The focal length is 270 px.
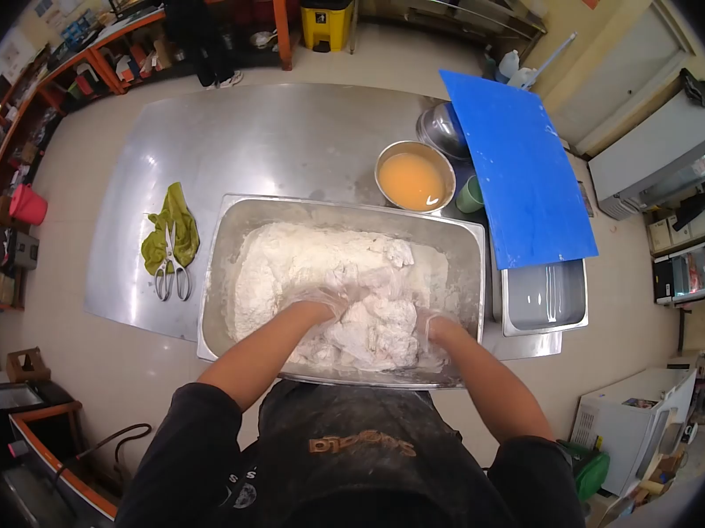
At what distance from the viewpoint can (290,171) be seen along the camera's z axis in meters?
0.664

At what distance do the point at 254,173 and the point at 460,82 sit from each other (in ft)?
2.123

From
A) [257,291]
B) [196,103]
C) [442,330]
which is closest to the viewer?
[442,330]

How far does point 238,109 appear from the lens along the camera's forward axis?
717mm

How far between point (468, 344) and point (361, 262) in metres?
0.277

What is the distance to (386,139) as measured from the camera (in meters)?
0.710

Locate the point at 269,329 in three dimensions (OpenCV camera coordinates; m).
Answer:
(-0.117, 0.093, 0.363)

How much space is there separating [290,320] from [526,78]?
6.658ft

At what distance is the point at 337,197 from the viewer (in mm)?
641

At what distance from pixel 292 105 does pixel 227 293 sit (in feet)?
1.956

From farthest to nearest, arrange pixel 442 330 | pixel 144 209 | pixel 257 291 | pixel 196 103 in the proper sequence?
pixel 196 103 → pixel 144 209 → pixel 257 291 → pixel 442 330

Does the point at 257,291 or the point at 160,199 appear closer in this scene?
the point at 257,291

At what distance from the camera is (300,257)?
595 mm

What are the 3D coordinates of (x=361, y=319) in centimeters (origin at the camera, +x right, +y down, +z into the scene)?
(1.7, 10.4, 50.2)

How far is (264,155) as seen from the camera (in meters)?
0.677

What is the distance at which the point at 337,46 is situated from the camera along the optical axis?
1.751 meters

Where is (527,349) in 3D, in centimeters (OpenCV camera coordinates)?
(86.1, 41.8, 108.3)

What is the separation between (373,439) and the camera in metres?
0.240

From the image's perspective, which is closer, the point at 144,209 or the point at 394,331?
the point at 394,331

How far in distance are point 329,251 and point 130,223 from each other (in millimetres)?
589

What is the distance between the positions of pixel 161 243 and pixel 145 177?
25.3cm

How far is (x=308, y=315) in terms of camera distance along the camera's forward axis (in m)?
0.420

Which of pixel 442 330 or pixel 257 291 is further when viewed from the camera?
pixel 257 291
